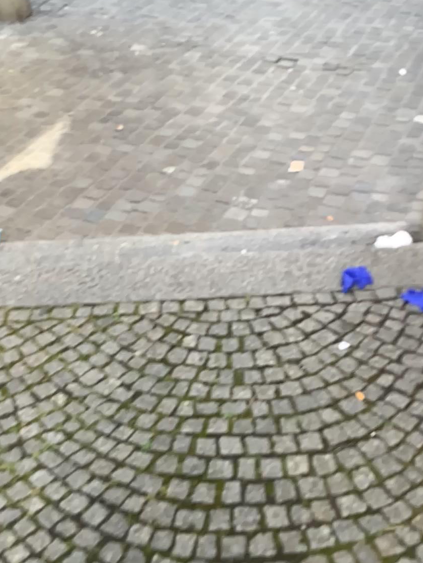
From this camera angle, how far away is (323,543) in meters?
1.73

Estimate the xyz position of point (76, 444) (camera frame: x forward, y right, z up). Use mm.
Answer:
(2008, -338, -409)

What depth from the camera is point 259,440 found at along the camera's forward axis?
6.56ft

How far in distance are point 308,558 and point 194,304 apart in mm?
969

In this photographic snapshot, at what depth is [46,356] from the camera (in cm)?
230

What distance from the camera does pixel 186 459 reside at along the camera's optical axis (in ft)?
6.41

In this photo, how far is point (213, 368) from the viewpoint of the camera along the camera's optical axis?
223 cm

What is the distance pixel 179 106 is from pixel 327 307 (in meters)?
2.59

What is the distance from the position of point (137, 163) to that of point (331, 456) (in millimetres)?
2501

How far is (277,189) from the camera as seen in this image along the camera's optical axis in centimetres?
387

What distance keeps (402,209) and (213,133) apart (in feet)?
4.03

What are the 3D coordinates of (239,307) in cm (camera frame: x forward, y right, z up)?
(245, 9, -8)

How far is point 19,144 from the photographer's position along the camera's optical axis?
171 inches

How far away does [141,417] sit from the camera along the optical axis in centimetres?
208

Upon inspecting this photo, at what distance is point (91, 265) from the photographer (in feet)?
8.69

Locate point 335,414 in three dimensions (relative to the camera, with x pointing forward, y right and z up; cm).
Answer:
(206, 32, -34)
